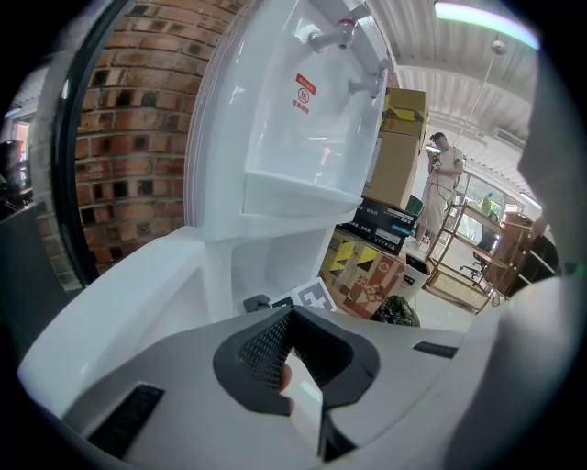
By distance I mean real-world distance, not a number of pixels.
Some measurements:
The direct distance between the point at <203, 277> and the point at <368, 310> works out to 0.516 m.
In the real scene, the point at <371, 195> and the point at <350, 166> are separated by 0.195 m, point to point.
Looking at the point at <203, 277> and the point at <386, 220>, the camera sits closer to the point at <203, 277>.
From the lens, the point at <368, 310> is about 0.413 m away.
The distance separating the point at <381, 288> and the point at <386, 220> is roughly 0.218 m.
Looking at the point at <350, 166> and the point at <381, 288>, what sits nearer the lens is the point at <350, 166>.
